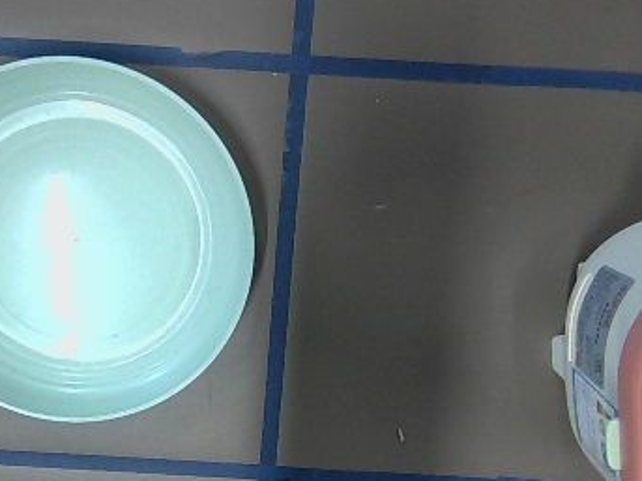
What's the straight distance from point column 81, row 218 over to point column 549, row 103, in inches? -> 10.3 inches
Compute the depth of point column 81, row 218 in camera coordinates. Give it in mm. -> 477 millimetres
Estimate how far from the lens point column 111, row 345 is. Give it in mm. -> 491 millimetres
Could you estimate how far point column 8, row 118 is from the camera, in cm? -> 46.3 centimetres
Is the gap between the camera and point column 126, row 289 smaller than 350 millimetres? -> no
